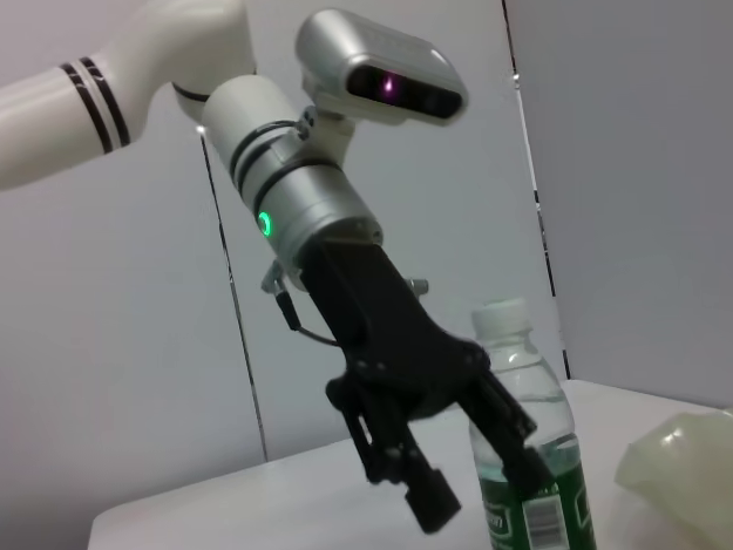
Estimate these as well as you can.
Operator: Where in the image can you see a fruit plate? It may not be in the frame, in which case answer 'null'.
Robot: null
